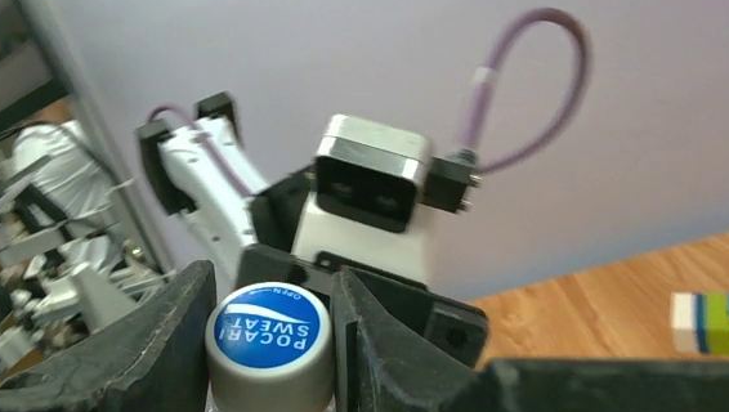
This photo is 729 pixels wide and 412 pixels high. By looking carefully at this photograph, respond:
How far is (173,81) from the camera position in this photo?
756mm

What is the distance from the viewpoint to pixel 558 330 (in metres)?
0.71

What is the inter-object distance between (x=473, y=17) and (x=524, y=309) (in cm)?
39.2

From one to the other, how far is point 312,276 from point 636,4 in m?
0.68

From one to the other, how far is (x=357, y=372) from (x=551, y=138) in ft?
2.49

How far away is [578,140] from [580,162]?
0.03 meters

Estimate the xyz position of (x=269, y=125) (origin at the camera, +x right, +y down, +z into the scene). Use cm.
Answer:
(-13.6, -11.4, 77.7)

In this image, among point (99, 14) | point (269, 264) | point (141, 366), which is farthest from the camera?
point (99, 14)

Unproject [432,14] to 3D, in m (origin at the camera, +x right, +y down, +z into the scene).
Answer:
(0.085, -0.248, 0.733)

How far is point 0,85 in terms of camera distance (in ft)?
2.21

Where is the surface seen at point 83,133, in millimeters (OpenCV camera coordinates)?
(-410, -107, 760)

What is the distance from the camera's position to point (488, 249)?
0.84m

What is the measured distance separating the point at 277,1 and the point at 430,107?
0.25m

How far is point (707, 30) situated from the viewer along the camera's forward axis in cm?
74.4

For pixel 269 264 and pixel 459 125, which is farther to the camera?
pixel 459 125

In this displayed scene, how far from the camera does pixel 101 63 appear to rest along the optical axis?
74.7 cm

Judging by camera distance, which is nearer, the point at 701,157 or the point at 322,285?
the point at 322,285

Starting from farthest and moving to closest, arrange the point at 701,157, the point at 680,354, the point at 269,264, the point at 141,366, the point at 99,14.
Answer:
the point at 701,157 → the point at 99,14 → the point at 680,354 → the point at 269,264 → the point at 141,366

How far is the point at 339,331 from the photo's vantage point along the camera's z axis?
0.11m

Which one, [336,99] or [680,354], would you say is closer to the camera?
[680,354]

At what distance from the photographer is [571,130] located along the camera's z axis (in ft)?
2.57

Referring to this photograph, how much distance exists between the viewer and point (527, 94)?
2.519ft

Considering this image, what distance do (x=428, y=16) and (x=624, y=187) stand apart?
359mm
